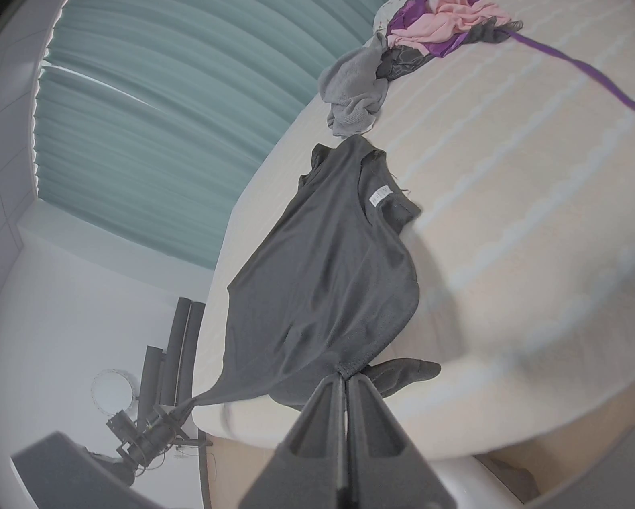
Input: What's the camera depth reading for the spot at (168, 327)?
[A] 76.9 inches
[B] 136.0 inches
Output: A
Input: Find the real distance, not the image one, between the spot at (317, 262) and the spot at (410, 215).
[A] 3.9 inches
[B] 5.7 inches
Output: B
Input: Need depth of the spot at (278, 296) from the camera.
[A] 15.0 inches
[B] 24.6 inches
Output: A
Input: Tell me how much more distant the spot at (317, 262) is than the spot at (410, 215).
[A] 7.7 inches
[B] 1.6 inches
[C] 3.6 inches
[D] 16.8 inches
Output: C
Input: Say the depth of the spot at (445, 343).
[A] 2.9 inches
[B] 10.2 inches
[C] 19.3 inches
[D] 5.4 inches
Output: D
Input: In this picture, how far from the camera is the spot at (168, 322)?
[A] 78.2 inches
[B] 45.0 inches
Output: A
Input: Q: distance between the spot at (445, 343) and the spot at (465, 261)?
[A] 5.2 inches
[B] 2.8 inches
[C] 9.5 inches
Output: B
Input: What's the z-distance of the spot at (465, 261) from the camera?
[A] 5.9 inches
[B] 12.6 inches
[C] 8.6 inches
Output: A
